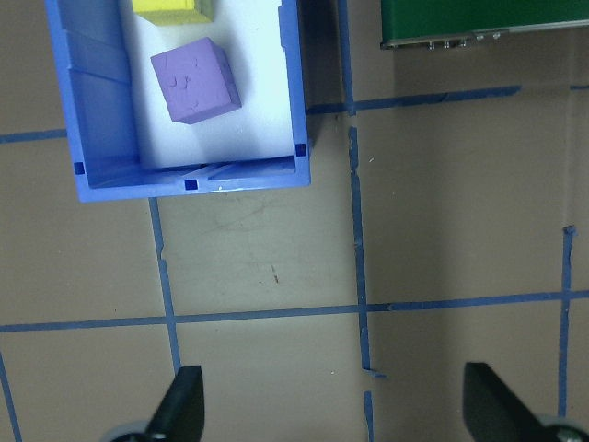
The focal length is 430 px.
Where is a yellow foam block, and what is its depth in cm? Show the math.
Position in the image: (167, 14)
Edge pixels: (136, 12), (212, 12)
Apparent span = 212 − 136 = 76 px
True span ≈ 7.3 cm
Distance from the camera = focal length × true span ÷ apparent span = 430 × 7.3 ÷ 76 = 41.3 cm
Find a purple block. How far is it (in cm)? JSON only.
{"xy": [195, 77], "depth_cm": 39.1}
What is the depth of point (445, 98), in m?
0.47
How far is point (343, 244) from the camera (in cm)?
50.8
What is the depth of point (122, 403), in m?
0.57
